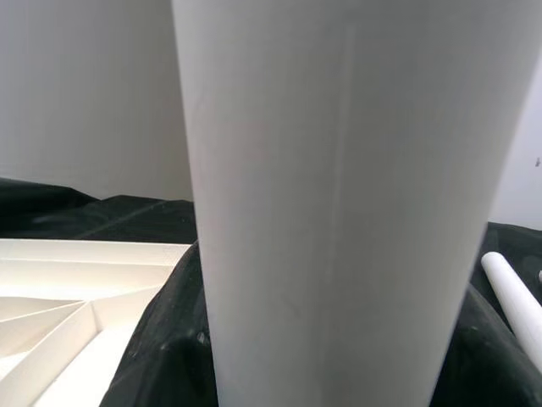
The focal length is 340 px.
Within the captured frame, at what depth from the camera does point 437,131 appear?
4.7 centimetres

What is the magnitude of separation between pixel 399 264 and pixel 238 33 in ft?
0.136

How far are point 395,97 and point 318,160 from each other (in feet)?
0.042

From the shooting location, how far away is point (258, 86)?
0.049m

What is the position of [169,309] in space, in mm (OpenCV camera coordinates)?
(-19, 20, 63)

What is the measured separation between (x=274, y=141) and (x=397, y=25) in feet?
0.070

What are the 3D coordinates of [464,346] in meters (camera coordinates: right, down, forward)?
(0.035, 0.027, 0.062)

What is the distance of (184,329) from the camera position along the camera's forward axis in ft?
0.194

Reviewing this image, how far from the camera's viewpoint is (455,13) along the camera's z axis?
0.135 feet

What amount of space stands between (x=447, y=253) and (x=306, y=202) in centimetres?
2.6

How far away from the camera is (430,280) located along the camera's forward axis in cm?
5.6

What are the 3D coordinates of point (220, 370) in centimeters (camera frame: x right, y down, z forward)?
(-0.9, 3.1, 6.2)

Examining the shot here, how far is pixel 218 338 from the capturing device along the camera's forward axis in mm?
61

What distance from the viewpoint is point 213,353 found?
6.2cm

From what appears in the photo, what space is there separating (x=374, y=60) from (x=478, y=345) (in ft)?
0.171

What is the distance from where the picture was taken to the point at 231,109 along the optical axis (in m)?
0.052

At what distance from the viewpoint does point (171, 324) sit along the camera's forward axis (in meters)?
0.060
